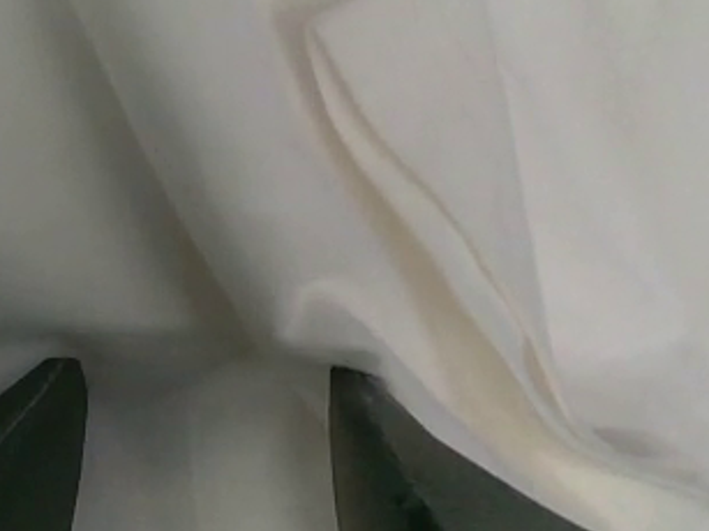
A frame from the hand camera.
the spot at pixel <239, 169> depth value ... 140 millimeters
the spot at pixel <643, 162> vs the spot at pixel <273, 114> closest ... The spot at pixel <273, 114>
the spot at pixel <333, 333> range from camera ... 150 millimeters
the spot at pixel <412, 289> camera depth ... 163 millimeters
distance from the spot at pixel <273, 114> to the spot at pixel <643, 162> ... 103 millimeters
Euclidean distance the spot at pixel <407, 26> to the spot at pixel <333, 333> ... 56 millimeters
